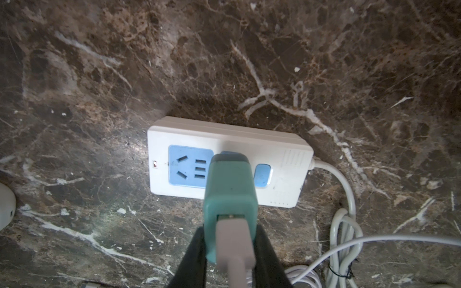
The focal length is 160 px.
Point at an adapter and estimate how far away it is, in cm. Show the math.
Pixel: (229, 184)
Opposite edges: (203, 208), (258, 205)
Size in the image = √((258 − 203)² + (208 − 205)²) = 55 px
Real size ≈ 2.5 cm
Distance = focal length × real size / size in the image = 160 × 2.5 / 55 = 7.3 cm
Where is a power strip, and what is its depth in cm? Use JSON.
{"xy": [224, 135], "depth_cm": 12.1}
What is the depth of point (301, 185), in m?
0.14
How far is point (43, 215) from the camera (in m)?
0.18
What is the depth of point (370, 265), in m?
0.22
